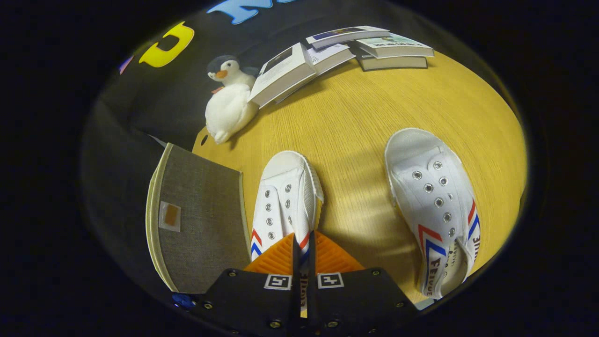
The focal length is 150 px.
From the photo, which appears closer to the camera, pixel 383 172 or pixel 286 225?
pixel 286 225

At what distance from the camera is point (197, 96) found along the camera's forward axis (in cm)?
53.3

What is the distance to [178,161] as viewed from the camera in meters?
0.174

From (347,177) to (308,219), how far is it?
10.0cm

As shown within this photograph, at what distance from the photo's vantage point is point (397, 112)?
0.622 feet

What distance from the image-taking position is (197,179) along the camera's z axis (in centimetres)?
20.1

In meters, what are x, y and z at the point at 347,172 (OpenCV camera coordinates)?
(0.061, -0.003, 0.207)

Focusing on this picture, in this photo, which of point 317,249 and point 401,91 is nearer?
point 317,249

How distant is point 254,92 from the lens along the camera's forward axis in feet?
0.954

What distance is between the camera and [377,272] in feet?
0.208

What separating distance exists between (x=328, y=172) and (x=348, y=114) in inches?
4.71

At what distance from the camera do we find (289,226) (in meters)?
0.142

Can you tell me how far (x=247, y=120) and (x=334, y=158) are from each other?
0.257 m

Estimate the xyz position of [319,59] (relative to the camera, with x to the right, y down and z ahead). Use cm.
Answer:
(3.5, -29.5, 24.9)

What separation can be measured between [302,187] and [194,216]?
16.6cm

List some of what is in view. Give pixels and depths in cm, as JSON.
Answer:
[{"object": "storage box", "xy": [196, 220], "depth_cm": 17.2}, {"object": "plush penguin", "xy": [230, 102], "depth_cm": 30.4}]

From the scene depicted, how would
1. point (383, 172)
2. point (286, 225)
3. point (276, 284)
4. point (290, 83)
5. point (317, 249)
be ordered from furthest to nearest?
1. point (290, 83)
2. point (383, 172)
3. point (286, 225)
4. point (317, 249)
5. point (276, 284)

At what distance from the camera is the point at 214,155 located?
43.5 centimetres
